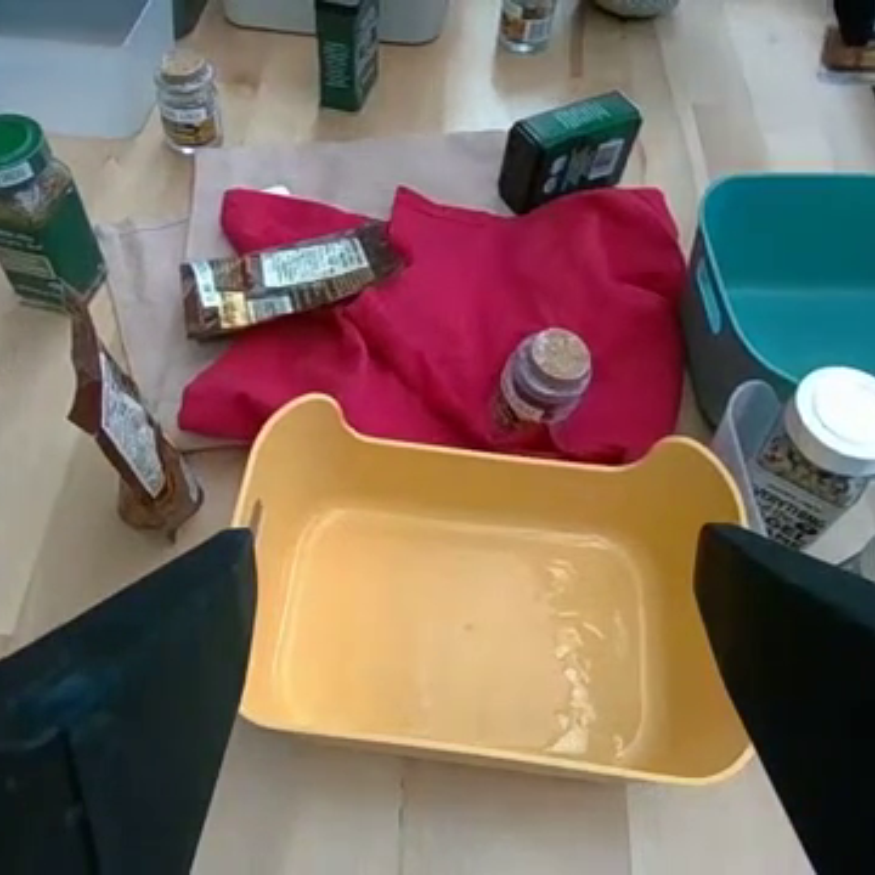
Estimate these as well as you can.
Setting something down next to the foil packet at (285, 275) but not between the small jar at (543, 385) and the foil packet at (285, 275), which side of the foil packet at (285, 275) should it go, right or left?
Answer:
left
Asked to hand over the right-hand one of the two as seen in the picture, which would you give, the small jar at (543, 385) or the foil packet at (285, 275)?
Answer:
the small jar
